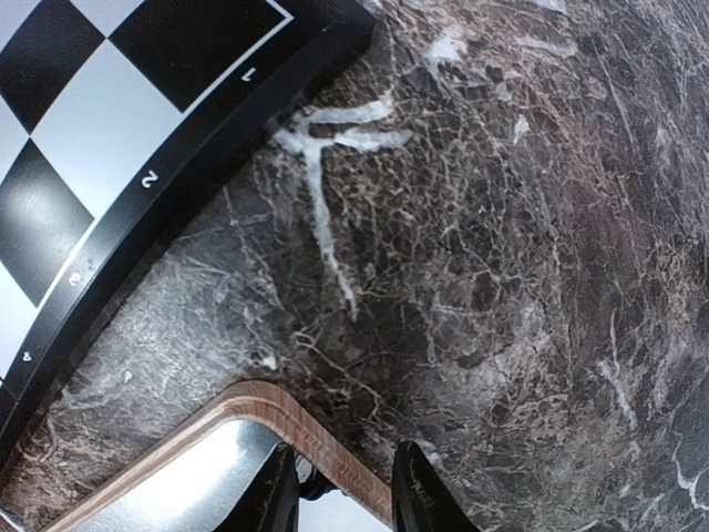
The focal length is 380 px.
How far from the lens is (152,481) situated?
10.3 cm

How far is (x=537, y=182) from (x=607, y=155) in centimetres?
3.1

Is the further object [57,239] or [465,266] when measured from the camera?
[465,266]

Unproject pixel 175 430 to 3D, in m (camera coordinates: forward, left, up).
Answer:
(0.099, 0.051, -0.049)

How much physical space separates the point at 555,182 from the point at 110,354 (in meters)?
0.142

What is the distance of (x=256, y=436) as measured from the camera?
10.1 centimetres

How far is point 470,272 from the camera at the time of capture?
10.1 centimetres

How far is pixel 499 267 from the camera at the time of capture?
10.1 cm

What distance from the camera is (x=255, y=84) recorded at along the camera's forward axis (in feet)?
0.243

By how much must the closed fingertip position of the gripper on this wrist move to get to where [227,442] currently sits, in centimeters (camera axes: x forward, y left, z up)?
(0.8, 3.5, 0.0)

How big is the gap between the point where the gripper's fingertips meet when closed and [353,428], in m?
0.013

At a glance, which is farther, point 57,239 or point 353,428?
point 353,428

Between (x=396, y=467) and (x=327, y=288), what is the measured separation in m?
0.050

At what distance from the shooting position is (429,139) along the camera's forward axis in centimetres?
9.5

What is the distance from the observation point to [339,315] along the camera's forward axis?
0.327ft

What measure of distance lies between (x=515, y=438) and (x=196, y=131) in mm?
130

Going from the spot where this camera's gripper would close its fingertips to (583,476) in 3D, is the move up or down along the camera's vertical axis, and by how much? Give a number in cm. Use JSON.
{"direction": "down", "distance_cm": 3.3}

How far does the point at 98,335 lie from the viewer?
9.5 centimetres

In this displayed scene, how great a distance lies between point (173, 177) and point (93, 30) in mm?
47

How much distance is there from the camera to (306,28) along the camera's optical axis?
7.3 centimetres

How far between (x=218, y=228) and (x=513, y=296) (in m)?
0.084

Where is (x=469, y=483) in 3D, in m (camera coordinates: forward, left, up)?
(0.112, -0.043, -0.075)

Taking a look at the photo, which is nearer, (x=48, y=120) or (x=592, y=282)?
(x=48, y=120)

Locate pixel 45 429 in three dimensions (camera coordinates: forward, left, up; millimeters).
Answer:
(98, 107, -58)

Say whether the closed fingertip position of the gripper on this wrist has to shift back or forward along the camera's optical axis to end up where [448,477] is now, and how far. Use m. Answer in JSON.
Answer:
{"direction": "forward", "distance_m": 0.017}
